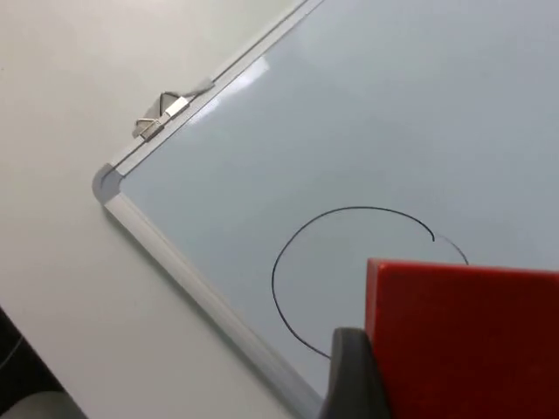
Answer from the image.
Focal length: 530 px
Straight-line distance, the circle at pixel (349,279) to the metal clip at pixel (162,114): 0.19 metres.
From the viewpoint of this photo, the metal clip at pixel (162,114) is 0.42 metres away.
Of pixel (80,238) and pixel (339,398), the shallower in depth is pixel (339,398).
